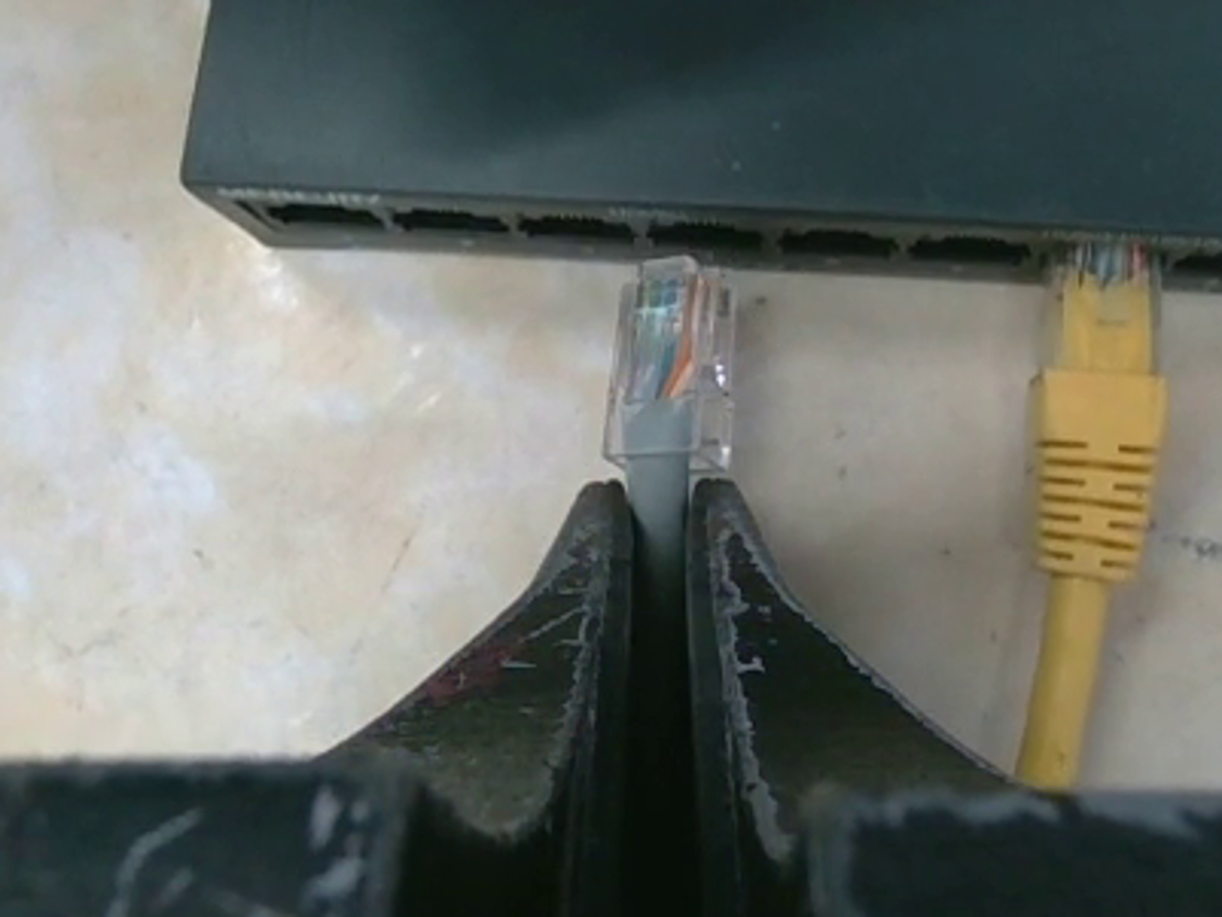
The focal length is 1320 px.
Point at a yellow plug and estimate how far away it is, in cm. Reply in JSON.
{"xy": [1098, 382], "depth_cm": 13.7}
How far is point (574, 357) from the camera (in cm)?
15.8
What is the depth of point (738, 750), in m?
0.078
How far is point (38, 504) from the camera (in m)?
0.158
